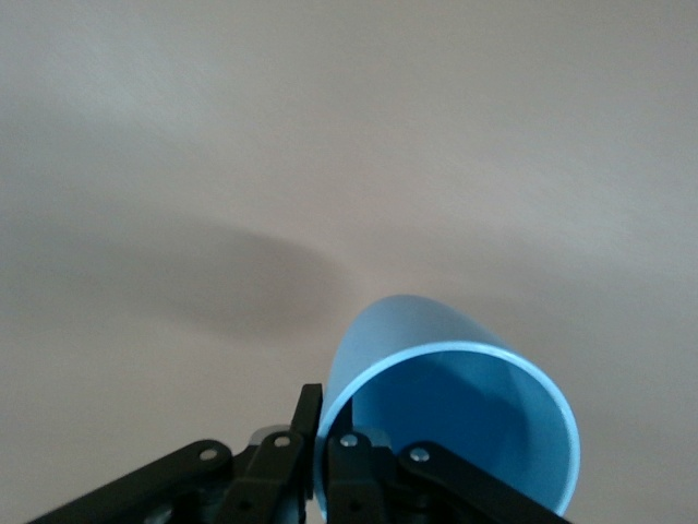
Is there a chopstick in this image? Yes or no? No.
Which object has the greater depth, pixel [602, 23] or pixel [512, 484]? Pixel [602, 23].
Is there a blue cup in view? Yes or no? Yes.
